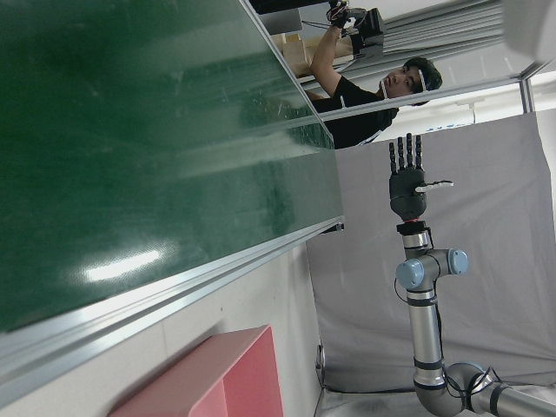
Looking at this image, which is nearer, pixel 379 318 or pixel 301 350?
pixel 301 350

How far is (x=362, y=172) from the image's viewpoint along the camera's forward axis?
162.0cm

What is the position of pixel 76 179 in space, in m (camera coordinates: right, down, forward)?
(-0.072, -0.010, 0.141)

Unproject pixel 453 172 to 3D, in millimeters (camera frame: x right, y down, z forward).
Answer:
(679, -140, 1560)

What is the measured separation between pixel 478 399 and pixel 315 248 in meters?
0.80

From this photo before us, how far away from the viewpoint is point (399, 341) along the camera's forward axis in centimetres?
153.5

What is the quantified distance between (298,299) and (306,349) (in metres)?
0.17

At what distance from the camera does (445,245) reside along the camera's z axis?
1.56 meters

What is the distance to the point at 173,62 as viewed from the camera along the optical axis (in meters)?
0.23

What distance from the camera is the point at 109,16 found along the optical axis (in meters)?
0.18

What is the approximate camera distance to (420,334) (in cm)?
110.1

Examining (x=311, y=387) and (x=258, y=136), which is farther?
(x=311, y=387)

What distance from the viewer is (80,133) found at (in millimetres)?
146

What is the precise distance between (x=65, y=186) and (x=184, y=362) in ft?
1.60

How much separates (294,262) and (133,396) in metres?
0.98

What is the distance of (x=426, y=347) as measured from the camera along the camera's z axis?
1.09 m

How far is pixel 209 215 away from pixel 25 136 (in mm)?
137

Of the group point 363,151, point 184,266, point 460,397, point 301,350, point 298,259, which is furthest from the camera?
point 363,151

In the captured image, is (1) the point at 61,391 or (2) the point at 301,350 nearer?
(1) the point at 61,391

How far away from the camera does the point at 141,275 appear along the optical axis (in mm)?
171

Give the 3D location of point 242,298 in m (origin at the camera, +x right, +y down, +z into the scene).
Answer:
(-0.080, 0.196, 0.872)

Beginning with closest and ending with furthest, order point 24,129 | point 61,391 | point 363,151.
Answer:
point 24,129 < point 61,391 < point 363,151

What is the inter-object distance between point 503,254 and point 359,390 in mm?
739
